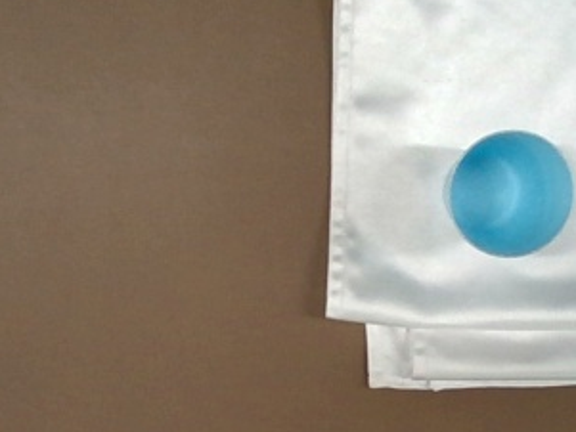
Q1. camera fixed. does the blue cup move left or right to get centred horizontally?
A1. left

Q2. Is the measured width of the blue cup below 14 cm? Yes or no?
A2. yes

